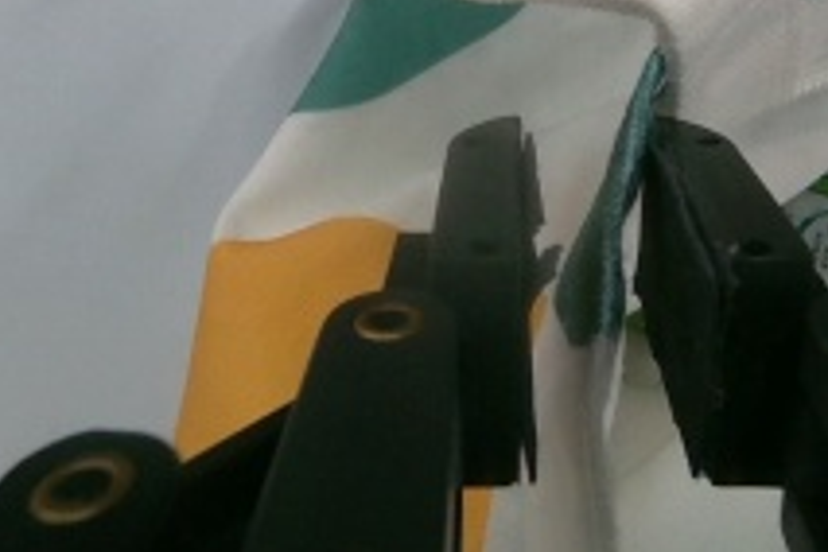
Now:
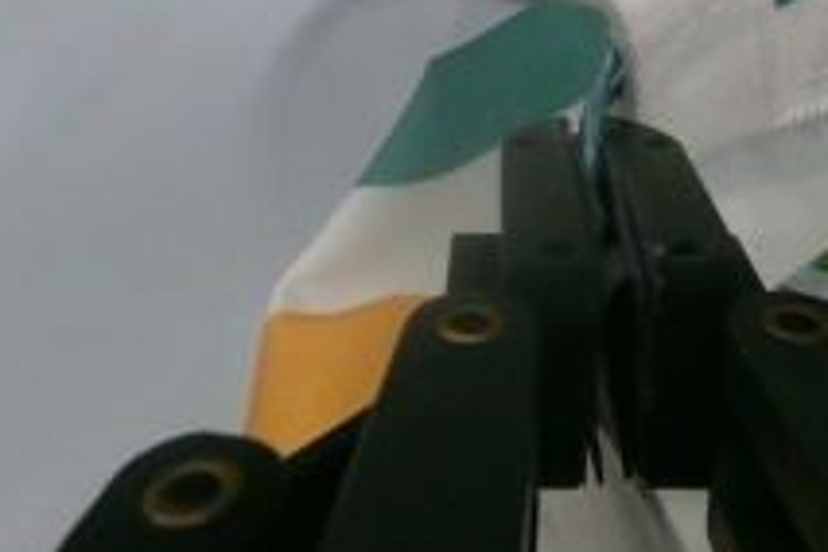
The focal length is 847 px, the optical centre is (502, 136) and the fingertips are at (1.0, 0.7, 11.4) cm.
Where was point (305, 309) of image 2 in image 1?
[247, 235]
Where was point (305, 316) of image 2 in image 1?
[247, 243]
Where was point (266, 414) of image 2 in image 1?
[211, 341]
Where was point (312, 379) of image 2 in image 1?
[255, 304]
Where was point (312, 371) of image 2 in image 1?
[255, 296]
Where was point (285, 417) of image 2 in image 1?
[230, 344]
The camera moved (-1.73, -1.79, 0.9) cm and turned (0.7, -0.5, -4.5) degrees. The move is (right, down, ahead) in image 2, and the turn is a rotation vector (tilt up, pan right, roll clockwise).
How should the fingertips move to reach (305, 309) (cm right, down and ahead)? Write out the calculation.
Match in image 1: (247, 235)
Lens distortion: small
With the camera's turn undone = (247, 235) rotated by (-0.7, 0.5, 4.5) degrees = (247, 225)
Disparity in y = 225 − 309 = -84 px
Pixels from centre = 225 − 136 = 89 px
Depth = (focal length × move down − pixels from centre × move ahead) ÷ disparity = (847 × (-1.79) − 89 × 0.9) ÷ (-84) = (-1516.13 − 80.1) ÷ (-84) = -1596.23 ÷ (-84) = 19.0 cm
Right of the camera = (x − centre x) × depth ÷ focal length = (305 − 502) × 19.0 ÷ 847 = -4.4 cm
Down from the camera = (y − centre y) × depth ÷ focal length = (309 − 136) × 19.0 ÷ 847 = 3.9 cm
Offset = (right, down, depth) − fingertips = (-4.4, 3.9, 19.0) − (1.0, 0.7, 11.4) = (-5.4, 3.2, 7.6) cm
Between the fingers? no
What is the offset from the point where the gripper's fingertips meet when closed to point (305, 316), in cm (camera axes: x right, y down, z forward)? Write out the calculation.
Match in image 1: (247, 243)
Lens distortion: small
With the camera's turn undone = (247, 243) rotated by (-0.7, 0.5, 4.5) degrees = (247, 233)
Disparity in y = 233 − 316 = -83 px
Pixels from centre = 233 − 136 = 97 px
Depth = (focal length × move down − pixels from centre × move ahead) ÷ disparity = (847 × (-1.79) − 97 × 0.9) ÷ (-83) = (-1516.13 − 87.3) ÷ (-83) = -1603.43 ÷ (-83) = 19.3 cm
Right of the camera = (x − centre x) × depth ÷ focal length = (305 − 502) × 19.3 ÷ 847 = -4.5 cm
Down from the camera = (y − centre y) × depth ÷ focal length = (316 − 136) × 19.3 ÷ 847 = 4.1 cm
Offset = (right, down, depth) − fingertips = (-4.5, 4.1, 19.3) − (1.0, 0.7, 11.4) = (-5.5, 3.4, 7.9) cm
Between the fingers? no
